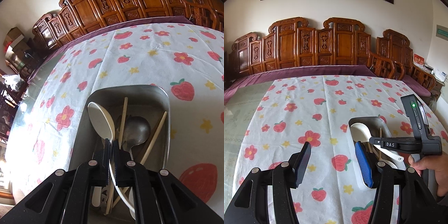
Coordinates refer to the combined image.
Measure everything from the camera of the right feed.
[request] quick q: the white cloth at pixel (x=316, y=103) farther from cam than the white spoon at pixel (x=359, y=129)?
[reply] yes
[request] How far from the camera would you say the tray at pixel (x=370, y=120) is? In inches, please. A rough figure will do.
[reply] Approximately 13 inches.
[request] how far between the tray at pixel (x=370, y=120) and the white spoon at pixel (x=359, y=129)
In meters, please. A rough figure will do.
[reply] That's roughly 0.06 meters.
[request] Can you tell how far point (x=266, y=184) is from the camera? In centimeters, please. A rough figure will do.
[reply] It's roughly 6 centimeters from the lens.
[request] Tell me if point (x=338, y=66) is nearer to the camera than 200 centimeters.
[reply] yes
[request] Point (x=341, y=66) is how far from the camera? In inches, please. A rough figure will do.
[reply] 45 inches, roughly.
